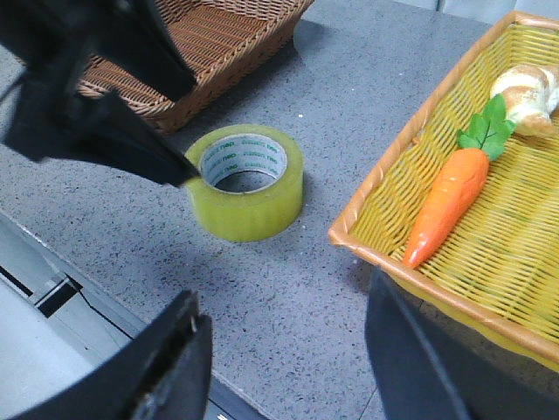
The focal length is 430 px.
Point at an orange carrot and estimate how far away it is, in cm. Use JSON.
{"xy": [460, 179], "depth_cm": 37.3}
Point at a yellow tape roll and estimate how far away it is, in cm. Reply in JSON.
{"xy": [255, 214], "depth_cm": 36.4}
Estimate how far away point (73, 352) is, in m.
1.166
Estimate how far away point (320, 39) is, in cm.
63.1
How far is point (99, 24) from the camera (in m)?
0.229
